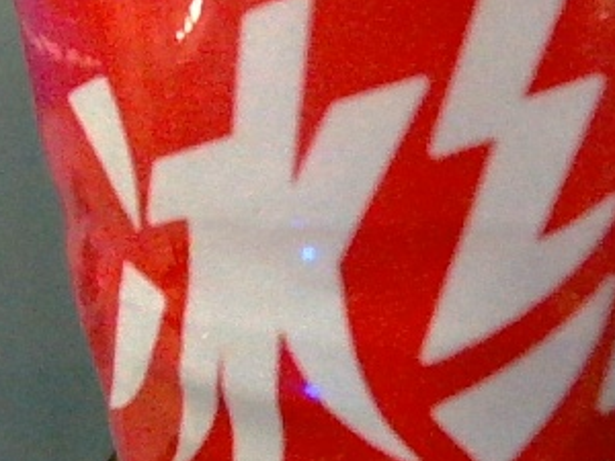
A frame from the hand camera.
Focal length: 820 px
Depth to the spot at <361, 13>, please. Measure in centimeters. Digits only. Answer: 4.9
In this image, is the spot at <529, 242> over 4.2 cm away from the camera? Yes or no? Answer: yes
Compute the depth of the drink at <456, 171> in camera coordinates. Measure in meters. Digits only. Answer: 0.052
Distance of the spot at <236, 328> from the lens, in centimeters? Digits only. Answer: 5.9
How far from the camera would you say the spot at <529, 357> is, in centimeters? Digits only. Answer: 5.6
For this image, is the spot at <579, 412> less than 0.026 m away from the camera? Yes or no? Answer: no
